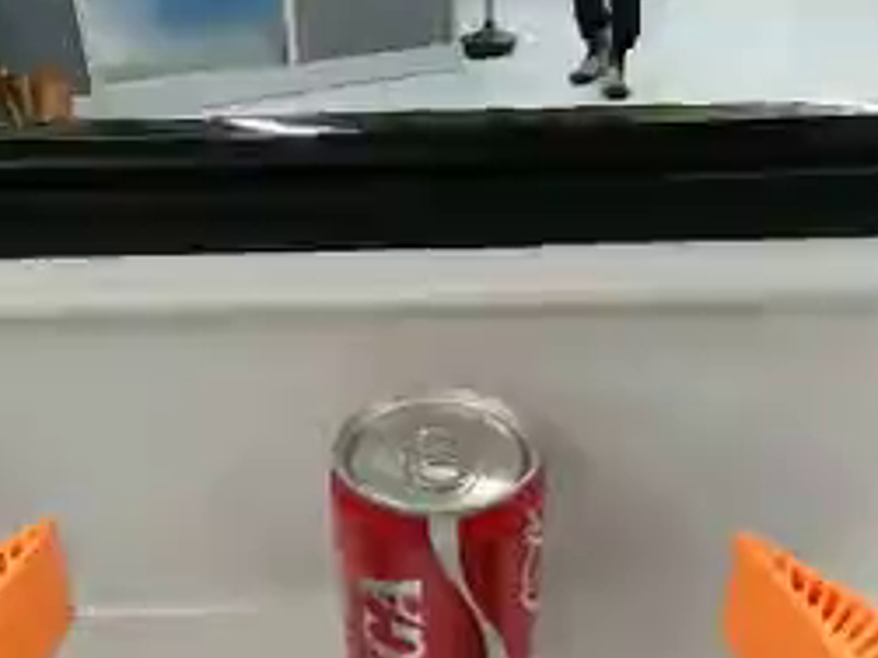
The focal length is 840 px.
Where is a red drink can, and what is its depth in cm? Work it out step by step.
Pixel: (439, 484)
Edges: (341, 561), (536, 561)
Size in pixels = 536 - 341 = 195 px
True size ≈ 5.0 cm
Distance from the camera = focal length × true size / size in pixels = 840 × 5.0 / 195 = 21.5 cm
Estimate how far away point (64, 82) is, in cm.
294.0
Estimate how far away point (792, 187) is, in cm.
21.1
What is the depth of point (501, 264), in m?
0.220
